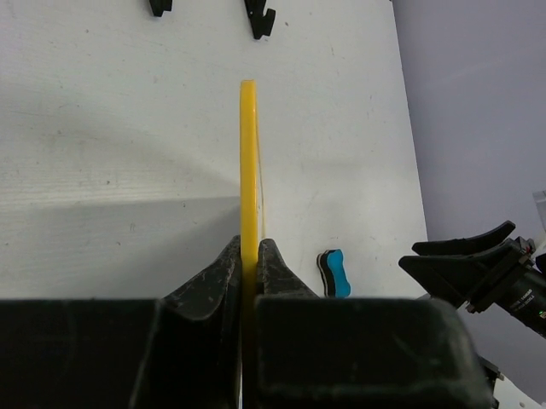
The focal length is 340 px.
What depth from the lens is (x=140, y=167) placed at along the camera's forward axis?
31.7 centimetres

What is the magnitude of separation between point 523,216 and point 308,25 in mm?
552

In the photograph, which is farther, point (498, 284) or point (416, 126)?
point (416, 126)

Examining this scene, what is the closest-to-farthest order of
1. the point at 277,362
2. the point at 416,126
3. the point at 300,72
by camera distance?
the point at 277,362, the point at 300,72, the point at 416,126

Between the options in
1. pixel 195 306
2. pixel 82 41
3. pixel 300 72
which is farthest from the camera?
pixel 300 72

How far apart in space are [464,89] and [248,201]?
779mm

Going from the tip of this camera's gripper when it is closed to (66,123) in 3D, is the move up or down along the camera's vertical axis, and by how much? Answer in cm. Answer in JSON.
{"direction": "up", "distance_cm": 8.7}

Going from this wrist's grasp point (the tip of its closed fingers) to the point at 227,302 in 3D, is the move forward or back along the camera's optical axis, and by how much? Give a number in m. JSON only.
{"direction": "back", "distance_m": 0.068}

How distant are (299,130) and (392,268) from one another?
32.3 centimetres

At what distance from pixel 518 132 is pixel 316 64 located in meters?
0.44

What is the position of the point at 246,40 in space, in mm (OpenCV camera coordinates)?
(-26, -216, 429)

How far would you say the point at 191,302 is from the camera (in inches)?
3.07

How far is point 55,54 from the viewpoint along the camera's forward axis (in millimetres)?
277

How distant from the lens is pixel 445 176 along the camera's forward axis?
75.0 centimetres

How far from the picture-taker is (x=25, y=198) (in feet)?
0.83

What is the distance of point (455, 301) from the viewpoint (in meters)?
0.37

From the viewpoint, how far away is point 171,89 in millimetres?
348

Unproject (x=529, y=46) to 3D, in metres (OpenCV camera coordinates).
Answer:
(0.499, -0.307, 0.631)

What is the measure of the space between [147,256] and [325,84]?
393 millimetres

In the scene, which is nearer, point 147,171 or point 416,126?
point 147,171

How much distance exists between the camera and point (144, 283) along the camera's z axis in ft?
1.01

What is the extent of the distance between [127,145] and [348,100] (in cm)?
40.7

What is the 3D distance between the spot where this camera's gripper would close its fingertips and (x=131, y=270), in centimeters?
19.5

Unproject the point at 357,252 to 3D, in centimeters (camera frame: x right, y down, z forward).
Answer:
(14.8, 7.4, 54.8)

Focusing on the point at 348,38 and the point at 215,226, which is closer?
the point at 215,226

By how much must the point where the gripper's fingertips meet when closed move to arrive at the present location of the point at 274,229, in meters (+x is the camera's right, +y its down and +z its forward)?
(0.015, 0.011, 0.277)

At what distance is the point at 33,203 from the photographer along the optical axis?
0.26 m
